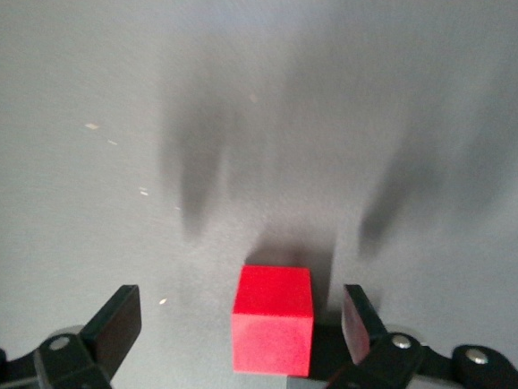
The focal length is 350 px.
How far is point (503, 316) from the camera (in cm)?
17.3
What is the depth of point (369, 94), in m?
0.150
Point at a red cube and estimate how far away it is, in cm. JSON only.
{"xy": [273, 332], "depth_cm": 14.8}
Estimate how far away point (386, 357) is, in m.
0.097
